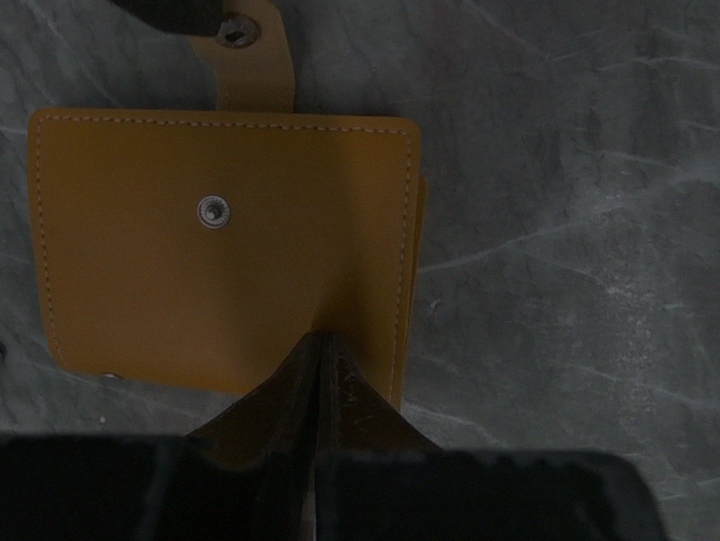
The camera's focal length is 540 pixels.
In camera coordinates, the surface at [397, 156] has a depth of 131 millimetres.
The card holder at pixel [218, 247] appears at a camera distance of 142 millimetres.
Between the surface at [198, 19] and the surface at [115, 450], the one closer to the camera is the surface at [115, 450].
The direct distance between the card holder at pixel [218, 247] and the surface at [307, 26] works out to 63 millimetres.
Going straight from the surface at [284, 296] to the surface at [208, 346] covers 28 millimetres.
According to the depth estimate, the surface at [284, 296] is 145 millimetres from the camera.
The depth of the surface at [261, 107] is 148 millimetres.
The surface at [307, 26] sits 143 millimetres from the camera.
